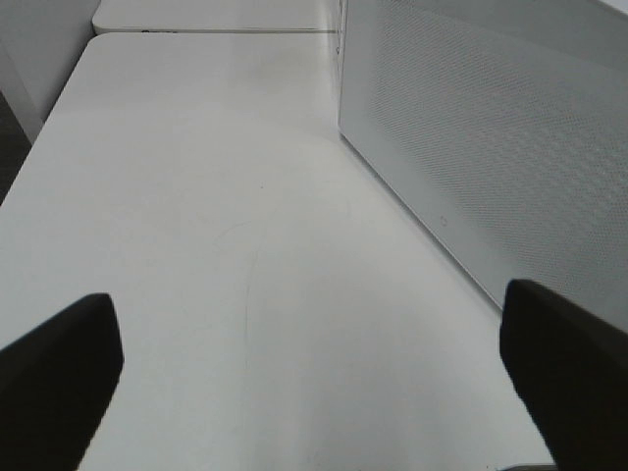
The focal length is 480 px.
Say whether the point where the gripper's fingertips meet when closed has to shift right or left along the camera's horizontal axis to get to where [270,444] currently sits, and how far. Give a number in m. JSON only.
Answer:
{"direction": "left", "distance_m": 0.029}

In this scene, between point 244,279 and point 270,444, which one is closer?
point 270,444

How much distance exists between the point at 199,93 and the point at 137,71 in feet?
0.370

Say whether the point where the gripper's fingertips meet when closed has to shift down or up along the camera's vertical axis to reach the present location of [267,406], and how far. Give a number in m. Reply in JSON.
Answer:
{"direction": "down", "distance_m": 0.111}

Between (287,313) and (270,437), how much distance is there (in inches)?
3.96

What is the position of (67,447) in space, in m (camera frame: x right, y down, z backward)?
(-0.049, 0.047, -0.098)

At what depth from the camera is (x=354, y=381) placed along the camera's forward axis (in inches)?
14.72

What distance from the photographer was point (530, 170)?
0.328 m

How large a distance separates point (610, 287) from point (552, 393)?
0.779 feet

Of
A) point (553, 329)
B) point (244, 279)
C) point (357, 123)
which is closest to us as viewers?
point (553, 329)

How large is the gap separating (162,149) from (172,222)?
12.1 centimetres

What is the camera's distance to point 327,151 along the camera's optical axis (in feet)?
1.851

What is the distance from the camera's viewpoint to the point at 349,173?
537mm

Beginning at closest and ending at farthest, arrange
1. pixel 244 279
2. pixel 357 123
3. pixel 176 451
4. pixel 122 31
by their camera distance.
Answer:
1. pixel 176 451
2. pixel 244 279
3. pixel 357 123
4. pixel 122 31

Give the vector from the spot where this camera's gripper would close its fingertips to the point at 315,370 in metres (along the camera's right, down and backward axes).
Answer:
(0.003, 0.091, -0.259)

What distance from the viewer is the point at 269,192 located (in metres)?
0.517

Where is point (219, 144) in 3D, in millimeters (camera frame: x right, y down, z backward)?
(-110, -82, -574)

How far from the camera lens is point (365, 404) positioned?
0.362 metres

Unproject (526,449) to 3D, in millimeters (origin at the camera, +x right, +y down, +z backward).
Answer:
(149, 165, -341)

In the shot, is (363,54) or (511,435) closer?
(511,435)

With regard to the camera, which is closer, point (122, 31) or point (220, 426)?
point (220, 426)

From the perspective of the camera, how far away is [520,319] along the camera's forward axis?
11.3cm

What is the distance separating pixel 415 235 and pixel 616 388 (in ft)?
1.299

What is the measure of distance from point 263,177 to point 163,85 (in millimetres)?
237

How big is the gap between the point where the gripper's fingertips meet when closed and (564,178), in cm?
24.8

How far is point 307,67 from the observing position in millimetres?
693

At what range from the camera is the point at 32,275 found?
445 millimetres
